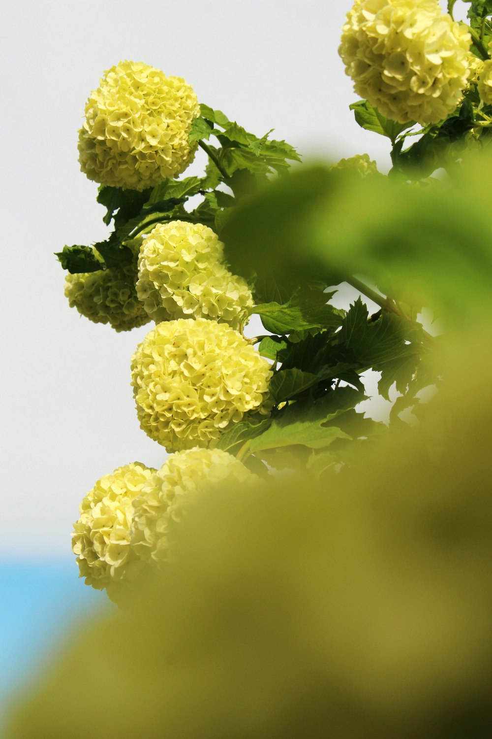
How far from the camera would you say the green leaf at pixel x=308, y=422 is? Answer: 60.9 cm
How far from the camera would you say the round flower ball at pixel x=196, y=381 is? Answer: 63.4 cm
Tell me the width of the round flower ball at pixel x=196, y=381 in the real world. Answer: 7.1 cm
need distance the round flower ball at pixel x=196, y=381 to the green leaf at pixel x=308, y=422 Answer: 6.6 cm
